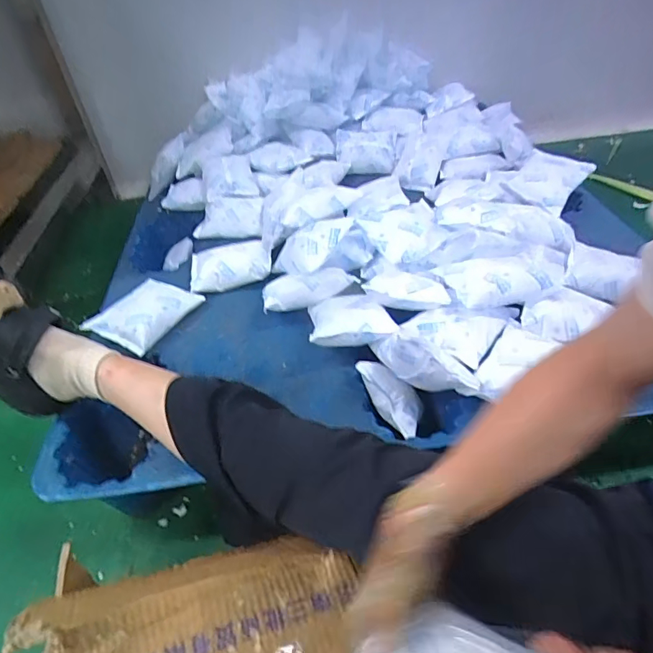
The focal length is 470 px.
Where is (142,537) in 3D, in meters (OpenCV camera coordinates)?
(-0.264, 0.302, 0.671)

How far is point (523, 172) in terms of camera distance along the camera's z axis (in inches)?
36.64

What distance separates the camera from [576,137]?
5.027 ft

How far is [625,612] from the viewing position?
342 mm

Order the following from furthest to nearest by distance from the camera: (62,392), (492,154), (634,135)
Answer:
1. (634,135)
2. (492,154)
3. (62,392)

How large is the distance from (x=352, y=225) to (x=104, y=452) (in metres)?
0.524

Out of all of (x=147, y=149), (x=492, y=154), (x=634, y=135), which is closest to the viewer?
(x=492, y=154)

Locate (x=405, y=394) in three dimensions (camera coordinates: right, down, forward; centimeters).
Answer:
(11.0, 9.5, 65.5)

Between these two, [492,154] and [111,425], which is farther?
[492,154]

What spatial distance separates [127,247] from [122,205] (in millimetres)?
548

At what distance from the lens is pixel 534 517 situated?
0.381 meters

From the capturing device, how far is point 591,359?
367 millimetres

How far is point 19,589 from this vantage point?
64.2cm

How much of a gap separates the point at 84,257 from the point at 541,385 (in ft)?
3.915

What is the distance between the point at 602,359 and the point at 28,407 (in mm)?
664

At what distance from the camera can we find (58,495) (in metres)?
0.564

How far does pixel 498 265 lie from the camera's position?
2.261 ft

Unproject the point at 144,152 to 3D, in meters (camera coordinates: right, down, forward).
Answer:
(-0.529, -0.508, 1.365)

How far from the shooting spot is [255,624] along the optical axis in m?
0.378

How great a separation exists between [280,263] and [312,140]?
526 millimetres

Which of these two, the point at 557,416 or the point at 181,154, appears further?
the point at 181,154

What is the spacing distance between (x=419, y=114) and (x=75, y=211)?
1.010 m

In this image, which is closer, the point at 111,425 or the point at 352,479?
the point at 352,479
